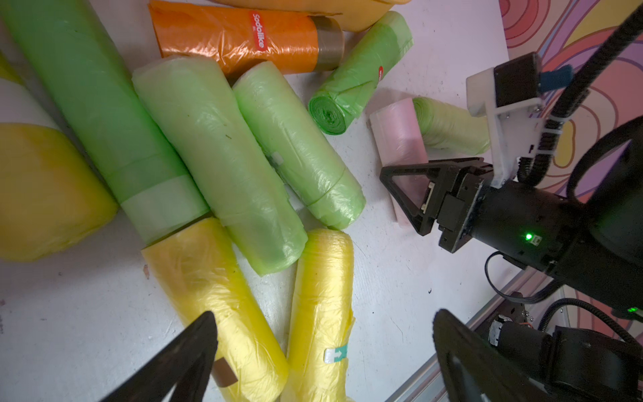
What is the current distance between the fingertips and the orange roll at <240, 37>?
18cm
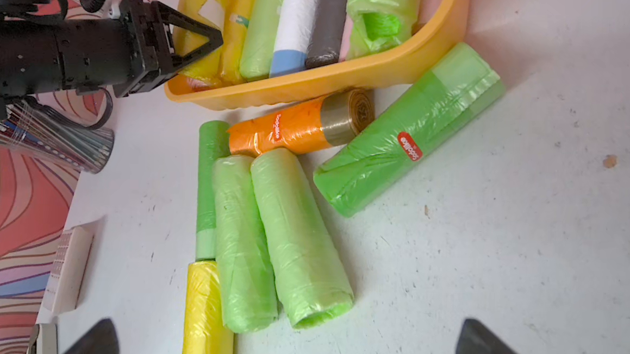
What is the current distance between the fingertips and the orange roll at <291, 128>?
25cm
